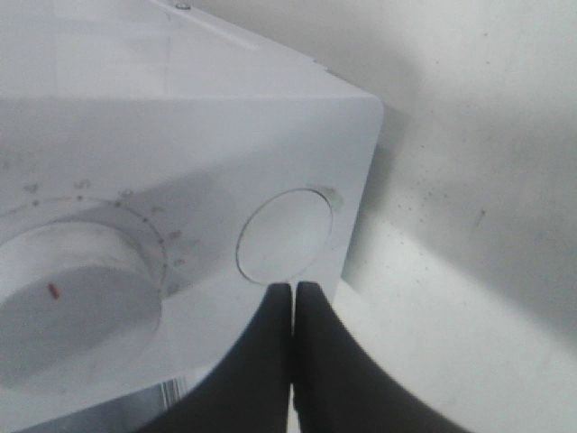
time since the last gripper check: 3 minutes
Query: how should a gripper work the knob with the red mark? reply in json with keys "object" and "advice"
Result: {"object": "knob with red mark", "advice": "grip it gently by its sides and rotate it slowly, without pulling it outward"}
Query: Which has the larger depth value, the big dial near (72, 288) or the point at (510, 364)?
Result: point at (510, 364)
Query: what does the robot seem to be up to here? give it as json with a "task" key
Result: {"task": "reaching toward the controls on a white device, possibly to press or turn one"}
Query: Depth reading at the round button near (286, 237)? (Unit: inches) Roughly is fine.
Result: 6
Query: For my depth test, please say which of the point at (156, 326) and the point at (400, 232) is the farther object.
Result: point at (400, 232)
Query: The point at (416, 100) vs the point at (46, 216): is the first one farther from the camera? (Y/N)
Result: Y
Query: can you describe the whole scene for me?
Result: a white box-shaped device with a round button and a knob sits against a pale, plain surface. a dark, pointed gripper reaches in from the bottom of the view. the picture is a bit blurry, with soft shadows on the right.
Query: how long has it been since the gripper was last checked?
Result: 3 minutes
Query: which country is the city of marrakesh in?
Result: marrakesh is in morocco.
